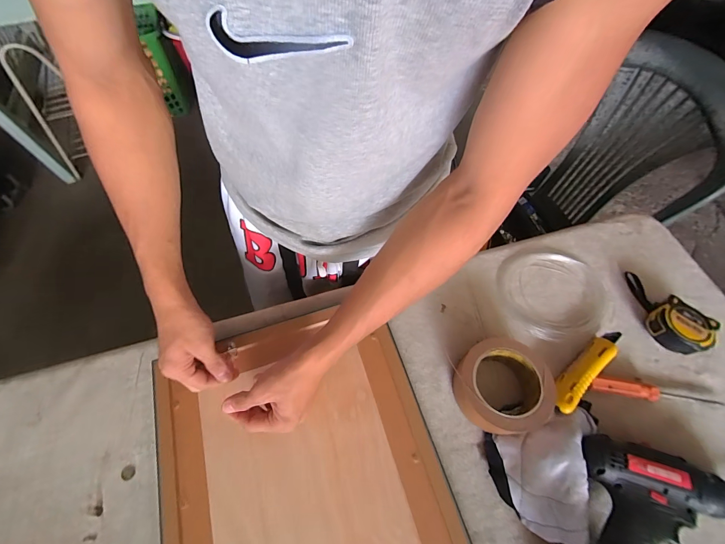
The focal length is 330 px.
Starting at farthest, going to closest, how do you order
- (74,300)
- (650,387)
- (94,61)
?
(74,300) > (650,387) > (94,61)

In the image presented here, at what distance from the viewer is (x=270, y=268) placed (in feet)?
1.72

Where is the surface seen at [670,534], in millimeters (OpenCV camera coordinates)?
(317, 271, 341)

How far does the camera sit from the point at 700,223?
167.6cm

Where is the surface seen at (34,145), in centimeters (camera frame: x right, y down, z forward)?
(-145.1, -56.0, 146.0)

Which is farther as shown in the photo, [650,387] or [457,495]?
[650,387]

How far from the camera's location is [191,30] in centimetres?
18.5

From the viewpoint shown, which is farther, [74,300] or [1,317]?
[74,300]

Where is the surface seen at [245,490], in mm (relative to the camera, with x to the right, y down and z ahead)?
(-133, 248, 375)

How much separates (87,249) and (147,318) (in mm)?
474

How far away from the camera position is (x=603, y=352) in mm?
446

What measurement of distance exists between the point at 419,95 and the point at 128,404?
49.0 cm

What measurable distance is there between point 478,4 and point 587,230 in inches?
21.92

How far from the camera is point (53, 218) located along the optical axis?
5.441 ft

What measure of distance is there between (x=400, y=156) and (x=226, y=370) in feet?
1.01

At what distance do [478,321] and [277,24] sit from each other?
0.43 meters

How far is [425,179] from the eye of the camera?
14.86 inches

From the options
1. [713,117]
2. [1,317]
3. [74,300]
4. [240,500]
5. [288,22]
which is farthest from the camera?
[74,300]

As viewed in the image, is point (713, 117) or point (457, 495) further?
point (713, 117)

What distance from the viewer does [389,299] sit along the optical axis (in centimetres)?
31.5

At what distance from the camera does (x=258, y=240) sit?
0.47 metres

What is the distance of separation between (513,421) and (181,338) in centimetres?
38.3

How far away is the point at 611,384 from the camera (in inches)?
16.99
